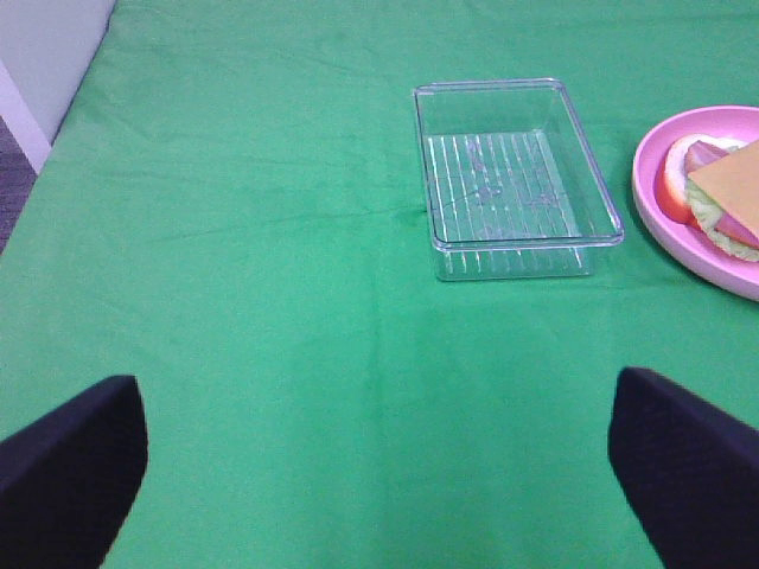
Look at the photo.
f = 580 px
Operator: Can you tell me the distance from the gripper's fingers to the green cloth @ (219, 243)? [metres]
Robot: 0.377
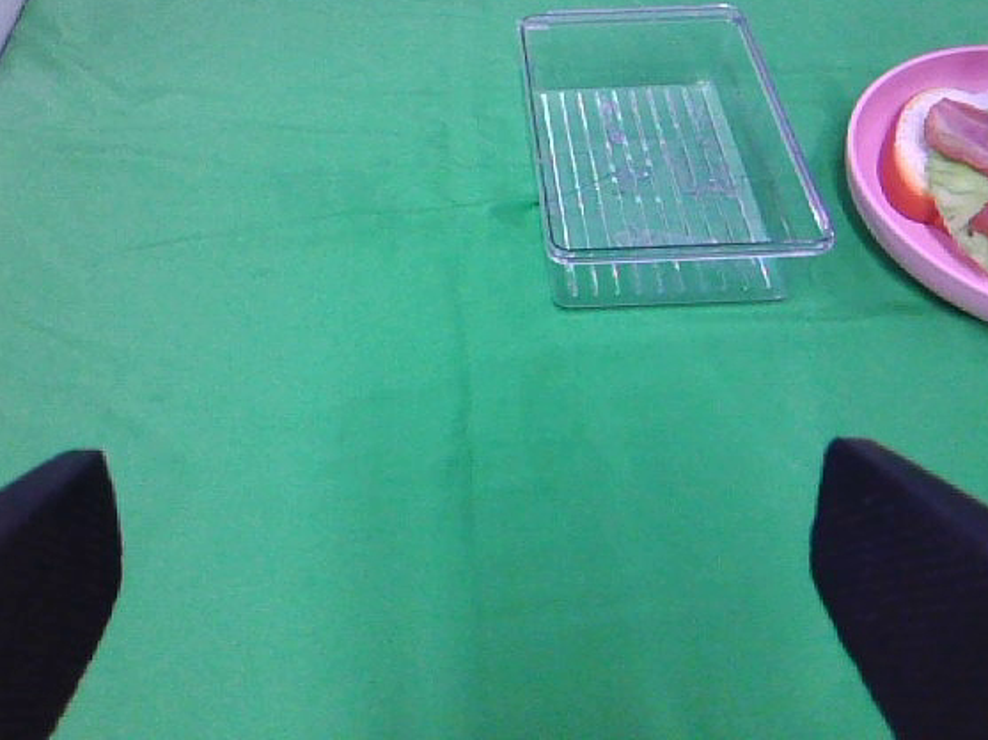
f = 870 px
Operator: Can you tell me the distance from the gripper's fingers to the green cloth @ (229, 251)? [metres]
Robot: 0.376
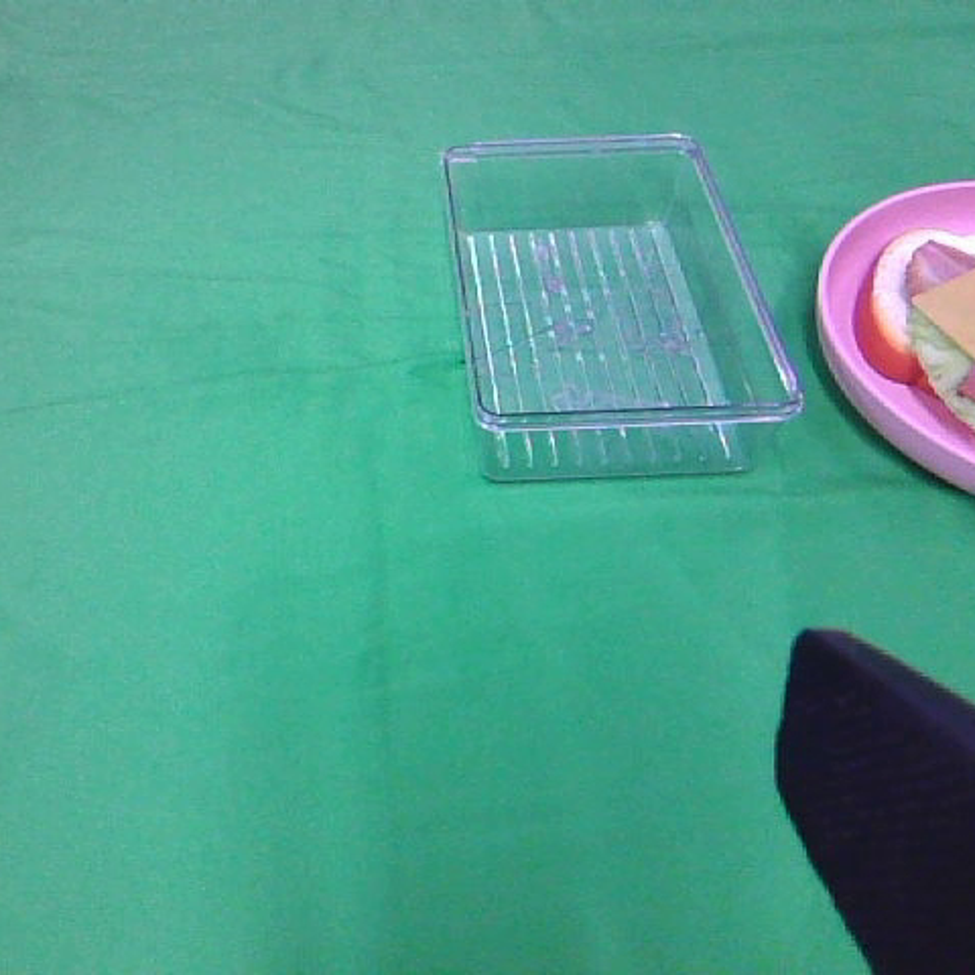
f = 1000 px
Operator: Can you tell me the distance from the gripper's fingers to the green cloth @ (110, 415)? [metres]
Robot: 0.377
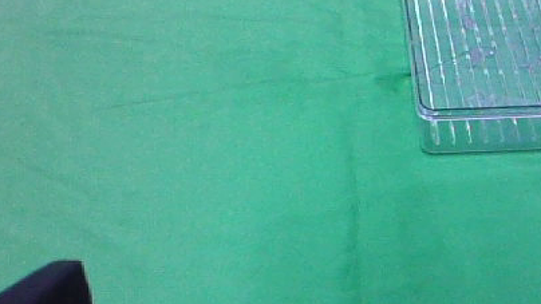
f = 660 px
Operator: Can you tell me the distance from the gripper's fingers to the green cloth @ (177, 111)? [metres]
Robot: 0.376
